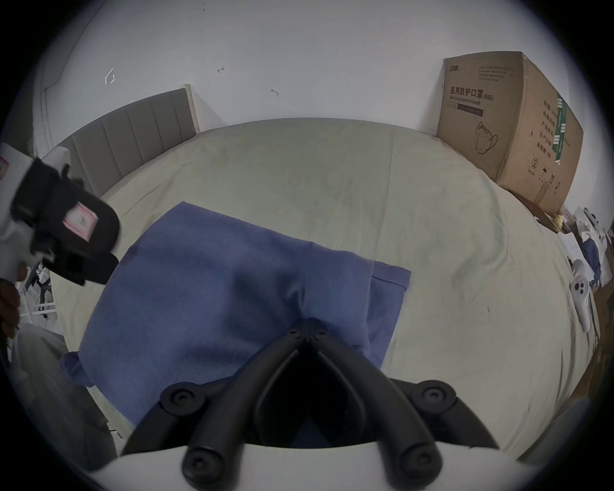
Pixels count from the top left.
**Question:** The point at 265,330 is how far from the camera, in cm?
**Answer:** 11

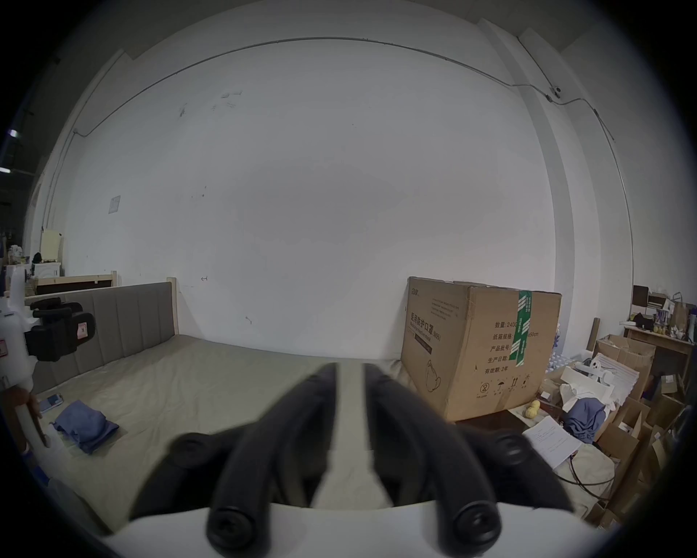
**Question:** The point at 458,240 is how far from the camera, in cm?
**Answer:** 117

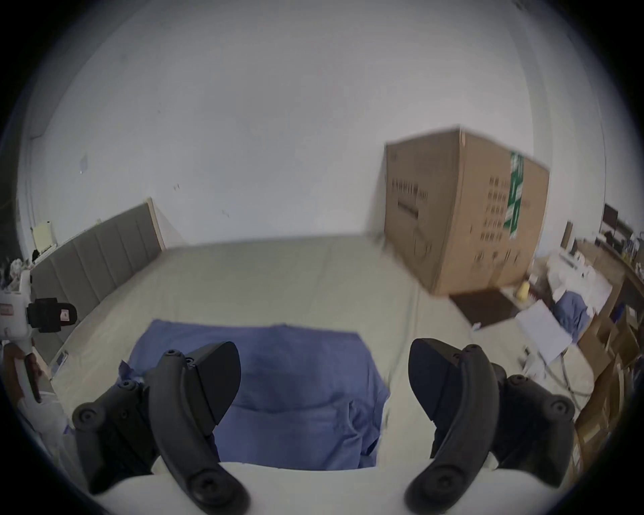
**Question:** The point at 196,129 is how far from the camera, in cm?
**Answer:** 78

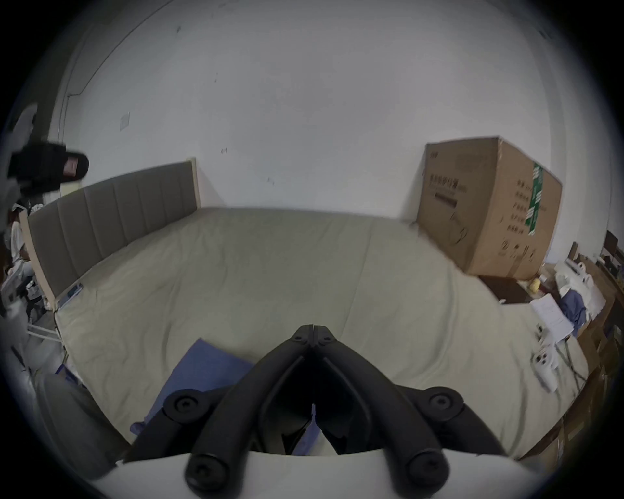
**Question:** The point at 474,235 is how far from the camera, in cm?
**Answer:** 48

